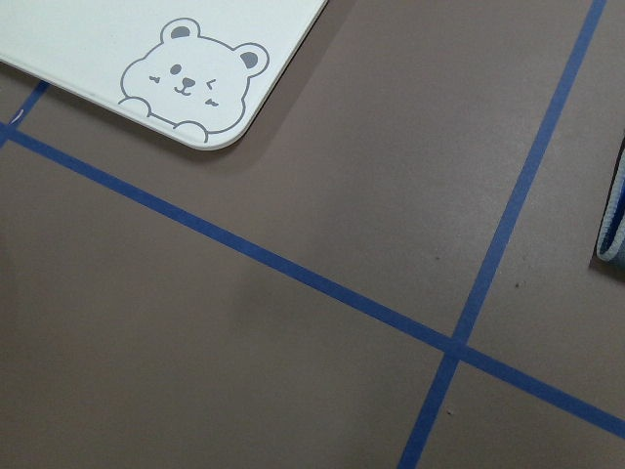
1. Estimate depth: the surface at (41,438). Reply in plain English.
I'd say 29.4 centimetres.
2. Estimate depth: the surface at (315,324). Reply in plain English.
I'd say 30.4 centimetres.
3. Estimate depth: the surface at (300,362). Reply in plain English.
I'd say 29.7 centimetres.
4. Estimate depth: the surface at (423,29). Reply in plain English.
I'd say 37.5 centimetres.
5. Estimate depth: the surface at (163,42). Reply in plain English.
I'd say 39.0 centimetres.
6. Estimate depth: the surface at (583,18). Reply in plain English.
I'd say 36.6 centimetres.
